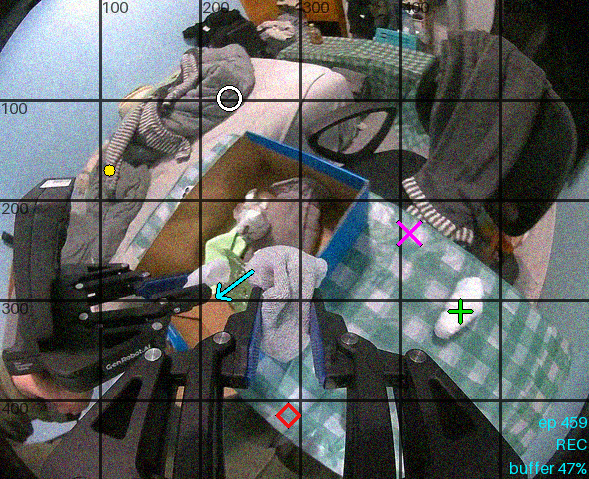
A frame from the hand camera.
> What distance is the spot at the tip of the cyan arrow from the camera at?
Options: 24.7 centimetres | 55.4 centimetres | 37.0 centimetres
37.0 centimetres
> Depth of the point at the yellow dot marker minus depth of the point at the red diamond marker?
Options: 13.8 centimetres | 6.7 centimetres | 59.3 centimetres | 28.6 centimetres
59.3 centimetres
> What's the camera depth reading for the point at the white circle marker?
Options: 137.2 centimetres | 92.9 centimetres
92.9 centimetres
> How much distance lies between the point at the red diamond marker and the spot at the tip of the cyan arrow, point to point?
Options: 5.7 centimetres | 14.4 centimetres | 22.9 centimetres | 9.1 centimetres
22.9 centimetres
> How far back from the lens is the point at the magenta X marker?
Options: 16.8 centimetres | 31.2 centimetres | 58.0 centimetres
31.2 centimetres
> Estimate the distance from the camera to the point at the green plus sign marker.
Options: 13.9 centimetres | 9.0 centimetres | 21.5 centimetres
21.5 centimetres
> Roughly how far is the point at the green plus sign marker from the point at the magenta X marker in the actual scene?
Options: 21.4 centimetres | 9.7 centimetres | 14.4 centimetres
14.4 centimetres
